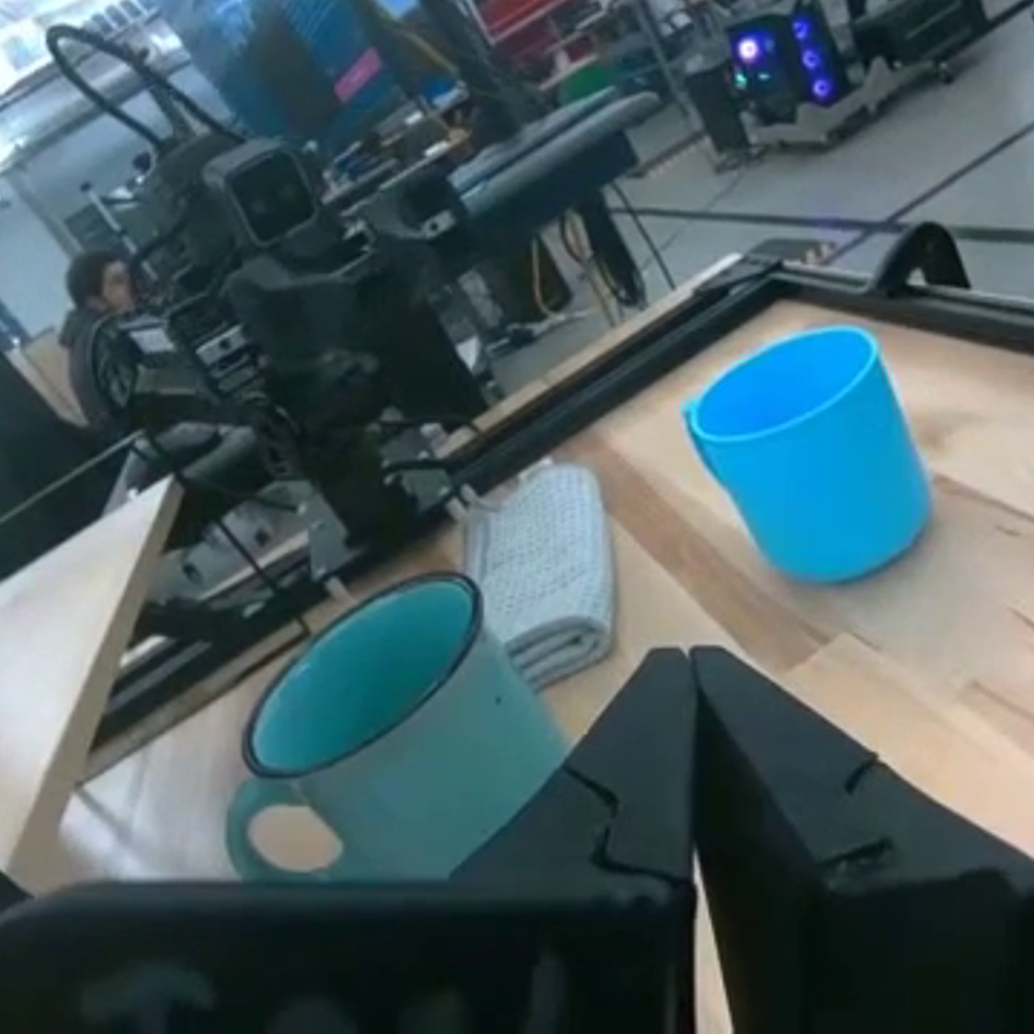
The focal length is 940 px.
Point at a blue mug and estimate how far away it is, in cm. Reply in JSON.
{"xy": [822, 519], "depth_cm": 40.0}
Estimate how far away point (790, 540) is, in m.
0.414
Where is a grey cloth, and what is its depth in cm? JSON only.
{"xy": [540, 540], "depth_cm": 56.6}
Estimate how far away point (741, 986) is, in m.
0.082
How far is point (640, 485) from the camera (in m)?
0.609
